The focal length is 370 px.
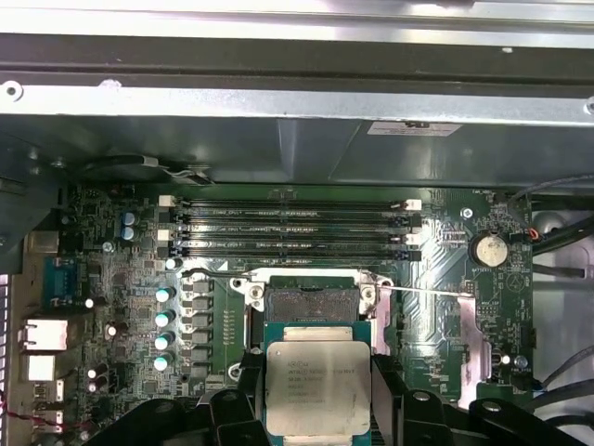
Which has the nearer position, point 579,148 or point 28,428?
point 579,148

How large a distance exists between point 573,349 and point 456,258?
107 mm

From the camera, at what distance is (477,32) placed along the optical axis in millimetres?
266

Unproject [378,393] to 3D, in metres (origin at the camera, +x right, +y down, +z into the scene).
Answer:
(0.031, 0.062, 0.137)

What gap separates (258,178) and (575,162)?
0.16m

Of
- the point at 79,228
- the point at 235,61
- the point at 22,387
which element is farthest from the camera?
the point at 79,228

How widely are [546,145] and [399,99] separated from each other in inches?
3.50

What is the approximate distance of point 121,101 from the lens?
8.6 centimetres

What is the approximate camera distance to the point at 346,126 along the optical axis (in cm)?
12.5

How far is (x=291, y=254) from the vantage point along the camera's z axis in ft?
0.76

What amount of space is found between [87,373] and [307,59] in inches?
9.15

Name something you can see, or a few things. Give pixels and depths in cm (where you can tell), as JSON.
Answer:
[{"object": "dark rectangular socket", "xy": [311, 302], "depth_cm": 23.0}, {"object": "thin wire lever", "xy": [429, 292]}, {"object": "round silver coin battery", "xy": [487, 248], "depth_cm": 23.0}, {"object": "small flat square cpu", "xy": [319, 385], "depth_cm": 15.1}]

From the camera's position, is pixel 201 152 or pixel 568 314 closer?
pixel 201 152

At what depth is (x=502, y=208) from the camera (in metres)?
0.24

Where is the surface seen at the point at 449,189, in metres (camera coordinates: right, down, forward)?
(0.100, -0.025, 0.237)

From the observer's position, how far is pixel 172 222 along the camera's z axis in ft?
0.72

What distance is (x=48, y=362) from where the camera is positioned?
7.94 inches

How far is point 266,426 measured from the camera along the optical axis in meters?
0.15
